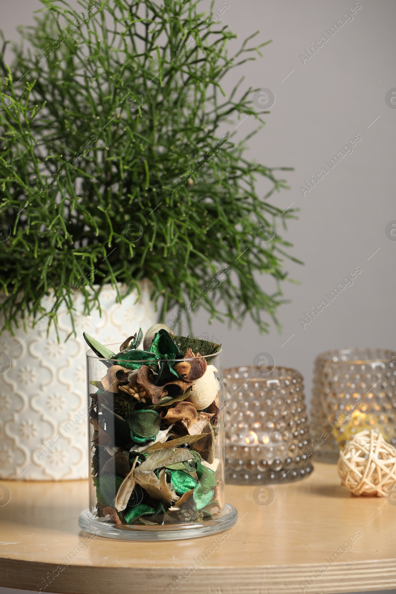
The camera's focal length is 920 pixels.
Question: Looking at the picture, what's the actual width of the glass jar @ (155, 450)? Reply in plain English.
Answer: The glass jar @ (155, 450) is roughly 11.2 centimetres across.

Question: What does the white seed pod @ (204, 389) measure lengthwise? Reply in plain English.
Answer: Measured along its longest side, the white seed pod @ (204, 389) is about 2.9 centimetres.

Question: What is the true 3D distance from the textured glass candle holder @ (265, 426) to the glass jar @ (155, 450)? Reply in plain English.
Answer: The Euclidean distance from the textured glass candle holder @ (265, 426) to the glass jar @ (155, 450) measures 17.9 centimetres.

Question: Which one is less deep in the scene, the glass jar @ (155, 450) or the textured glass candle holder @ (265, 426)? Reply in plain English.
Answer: Depth-wise, of the glass jar @ (155, 450) and the textured glass candle holder @ (265, 426), the nearer is the glass jar.

